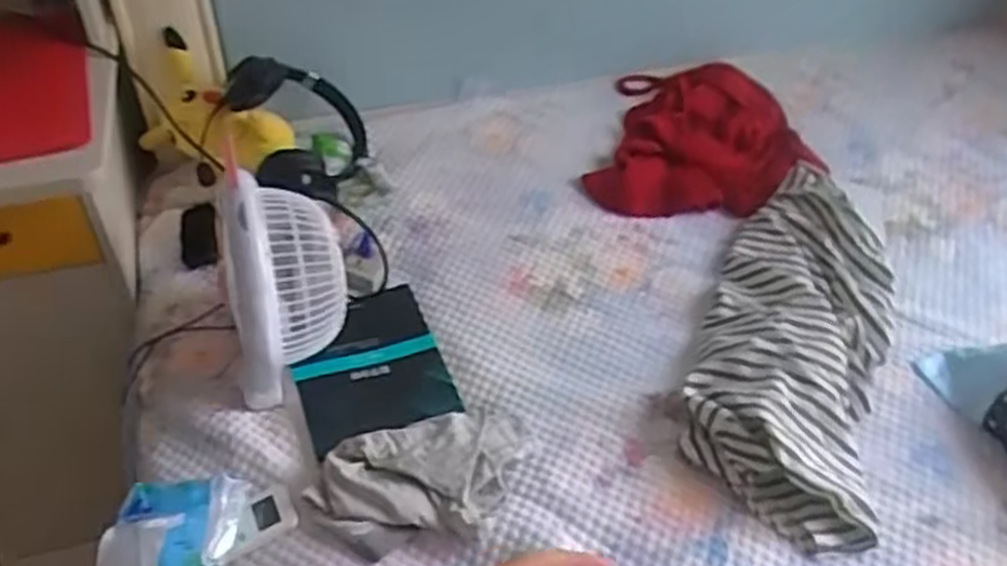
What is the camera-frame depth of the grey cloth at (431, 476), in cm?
99.5
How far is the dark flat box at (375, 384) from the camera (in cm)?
114.5
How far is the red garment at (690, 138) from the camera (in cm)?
144.1
